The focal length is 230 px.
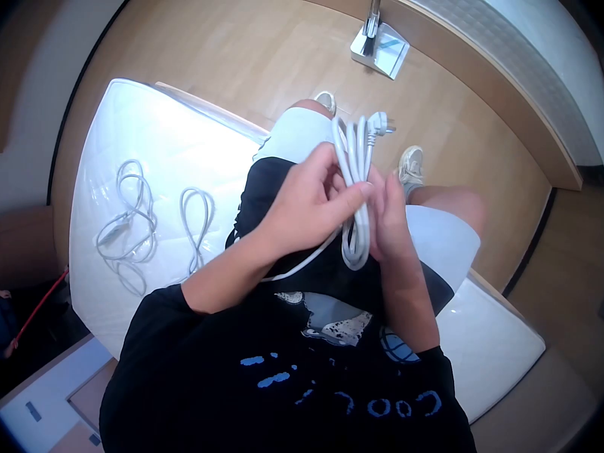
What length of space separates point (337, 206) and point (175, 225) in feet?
1.48

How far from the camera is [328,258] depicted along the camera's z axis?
0.36 metres

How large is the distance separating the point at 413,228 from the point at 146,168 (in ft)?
2.09

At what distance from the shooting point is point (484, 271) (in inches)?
43.51

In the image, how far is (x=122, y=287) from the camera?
59.4cm

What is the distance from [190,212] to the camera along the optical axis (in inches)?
19.97

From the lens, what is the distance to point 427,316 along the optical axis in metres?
0.29

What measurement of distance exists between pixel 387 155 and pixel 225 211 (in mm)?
685

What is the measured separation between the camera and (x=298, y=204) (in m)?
0.21

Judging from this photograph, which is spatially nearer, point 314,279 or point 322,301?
point 322,301

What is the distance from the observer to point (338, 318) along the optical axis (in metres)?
0.31

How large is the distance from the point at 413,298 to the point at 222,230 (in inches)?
16.58

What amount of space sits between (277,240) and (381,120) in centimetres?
20.0

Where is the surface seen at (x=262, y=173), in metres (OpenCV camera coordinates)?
(-0.067, -0.090, 0.385)

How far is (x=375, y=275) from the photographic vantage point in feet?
1.16

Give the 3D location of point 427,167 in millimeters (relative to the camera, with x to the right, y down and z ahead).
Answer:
(511, -238, 825)

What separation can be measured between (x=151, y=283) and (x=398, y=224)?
0.65 metres

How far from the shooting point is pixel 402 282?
277mm

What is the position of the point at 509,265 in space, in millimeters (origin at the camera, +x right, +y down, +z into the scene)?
(1598, 311, 1223)
